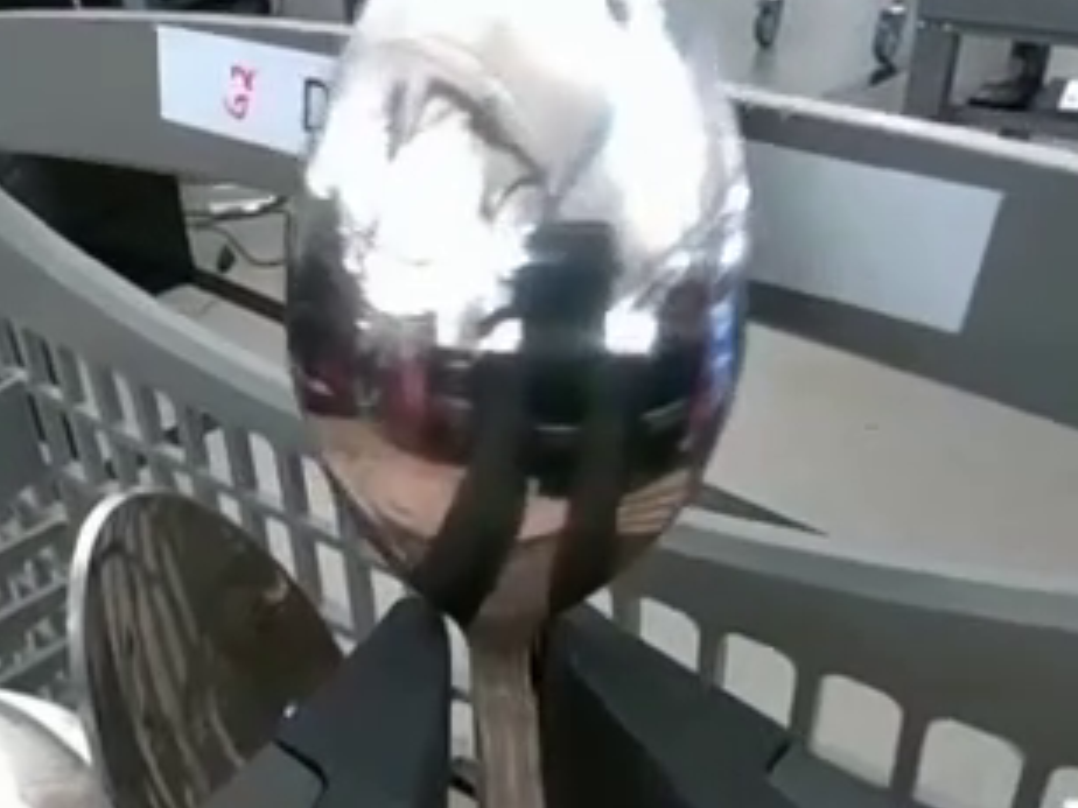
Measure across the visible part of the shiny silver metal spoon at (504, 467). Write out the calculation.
Physical span ≈ 3.0 cm
Opposite edges: (328, 458), (699, 477)
Apparent span = √((699 - 328)² + (477 - 458)²) = 371 px
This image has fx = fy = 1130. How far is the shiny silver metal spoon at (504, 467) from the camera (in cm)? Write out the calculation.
Distance from the camera = focal length · physical span / apparent span = 1130 · 3.0 / 371 = 9.1 cm
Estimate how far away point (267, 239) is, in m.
2.69
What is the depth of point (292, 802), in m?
0.07
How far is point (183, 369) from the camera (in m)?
0.18
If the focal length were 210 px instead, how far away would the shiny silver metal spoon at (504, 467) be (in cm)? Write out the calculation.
Distance from the camera = focal length · physical span / apparent span = 210 · 3.0 / 371 = 1.7 cm
